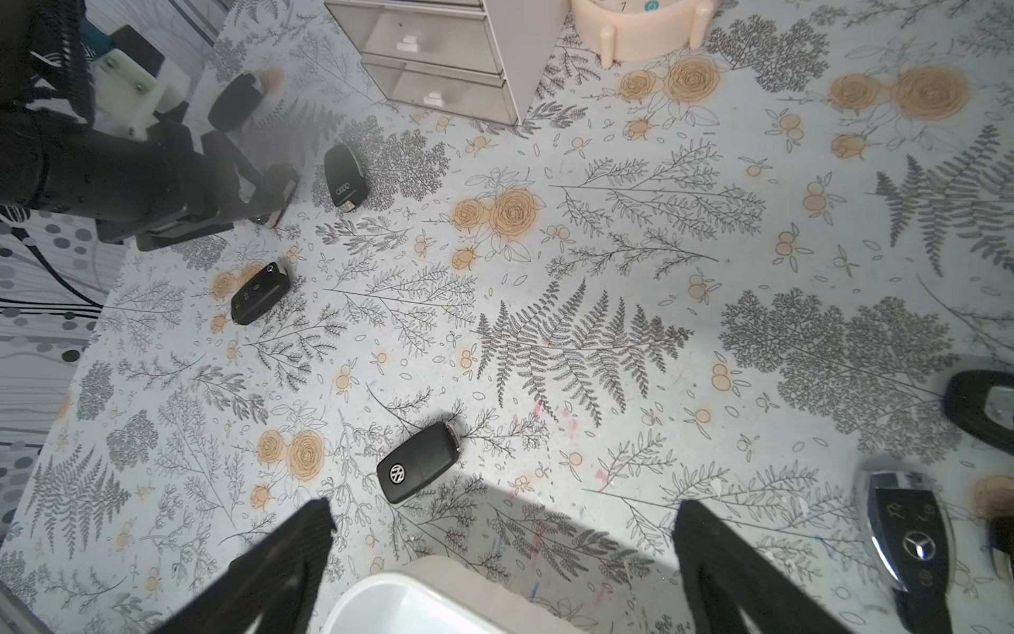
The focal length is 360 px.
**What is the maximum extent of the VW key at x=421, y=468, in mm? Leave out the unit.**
68

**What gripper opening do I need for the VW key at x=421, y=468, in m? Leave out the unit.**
0.036

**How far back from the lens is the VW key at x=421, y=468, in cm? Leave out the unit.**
26.3

